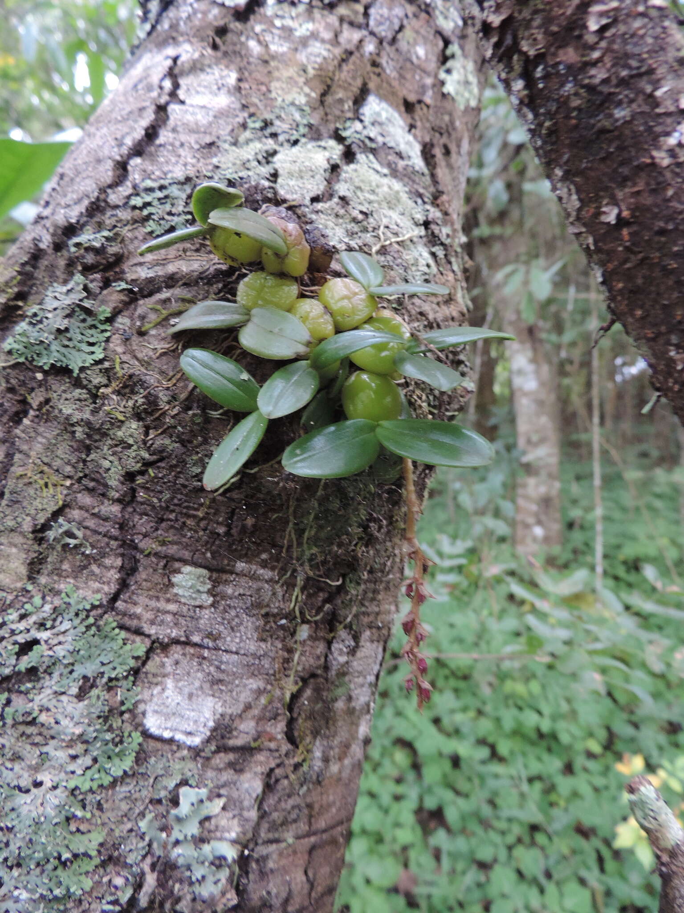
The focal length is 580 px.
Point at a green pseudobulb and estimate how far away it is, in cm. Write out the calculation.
Location: (371, 397)
Edge pixels: (342, 388), (401, 406)
Size in the image = √((401 − 342)² + (406 − 388)²) = 62 px
Actual size ≈ 2.5 cm
Depth = focal length × actual size ÷ size in the image = 580 × 2.5 ÷ 62 = 23.4 cm
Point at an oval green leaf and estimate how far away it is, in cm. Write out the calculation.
Location: (435, 442)
Edge pixels: (377, 431), (493, 454)
Size in the image = √((493 − 377)² + (454 − 431)²) = 118 px
Actual size ≈ 4.6 cm
Depth = focal length × actual size ÷ size in the image = 580 × 4.6 ÷ 118 = 22.6 cm
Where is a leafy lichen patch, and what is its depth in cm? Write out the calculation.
Location: (194, 847)
Edge pixels: (179, 792), (228, 907)
Size in the image = √((228 − 179)² + (907 − 792)²) = 125 px
Actual size ≈ 4.8 cm
Depth = focal length × actual size ÷ size in the image = 580 × 4.8 ÷ 125 = 22.3 cm
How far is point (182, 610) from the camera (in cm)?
23.9
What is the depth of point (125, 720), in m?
0.229
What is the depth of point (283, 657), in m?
0.248
